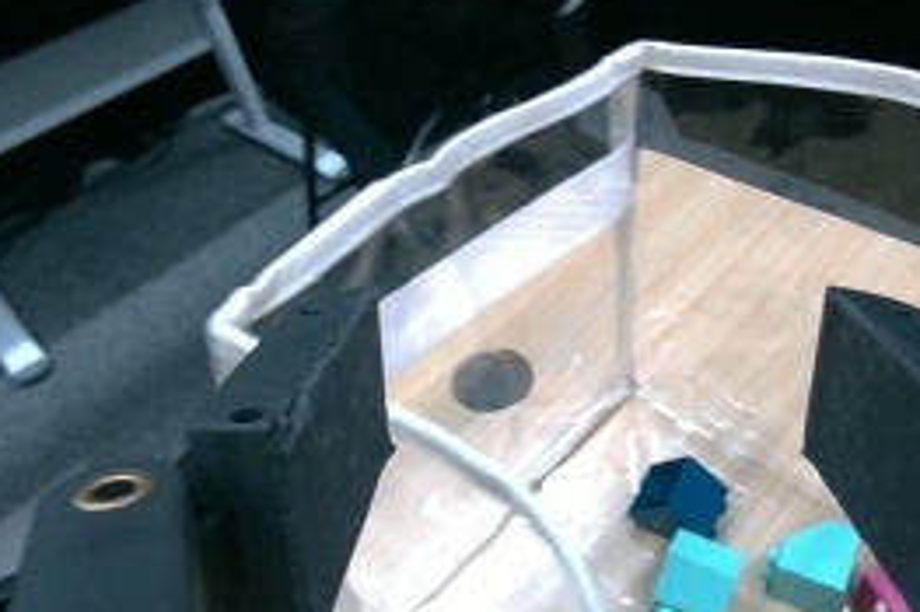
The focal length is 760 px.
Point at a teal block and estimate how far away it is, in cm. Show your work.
Position in the image: (697, 582)
Edges: (663, 573), (728, 599)
Apparent span = √((728 − 663)² + (599 − 573)²) = 70 px
True span ≈ 3.0 cm
Depth = focal length × true span ÷ apparent span = 760 × 3.0 ÷ 70 = 32.6 cm
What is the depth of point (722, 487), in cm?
37.2
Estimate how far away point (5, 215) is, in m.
1.89
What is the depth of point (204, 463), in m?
0.07
